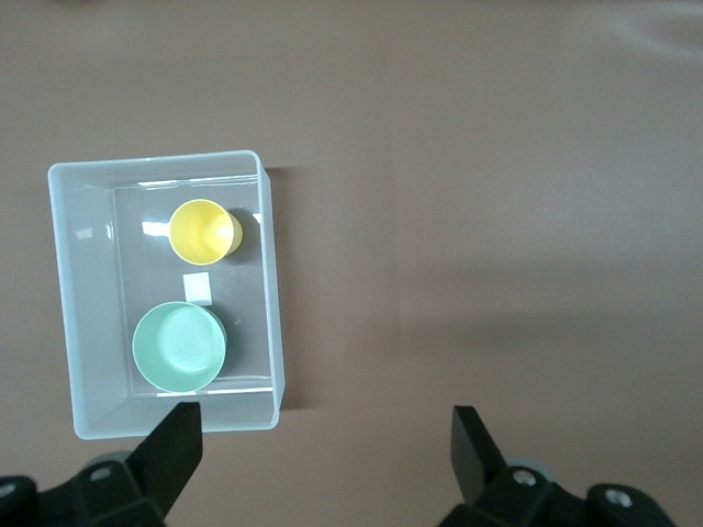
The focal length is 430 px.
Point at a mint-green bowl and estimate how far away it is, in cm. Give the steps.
Location: (179, 343)
Edges: (133, 346), (225, 346)
Apparent span = 225 - 133 = 92 px
Actual span ~ 11.7 cm
Distance from the camera = focal length * actual span / apparent span = 430 * 11.7 / 92 = 54.7 cm
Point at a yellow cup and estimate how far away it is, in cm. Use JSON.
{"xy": [205, 233], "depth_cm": 56.8}
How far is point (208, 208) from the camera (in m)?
0.533
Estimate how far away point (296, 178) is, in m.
0.576
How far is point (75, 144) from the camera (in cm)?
57.3
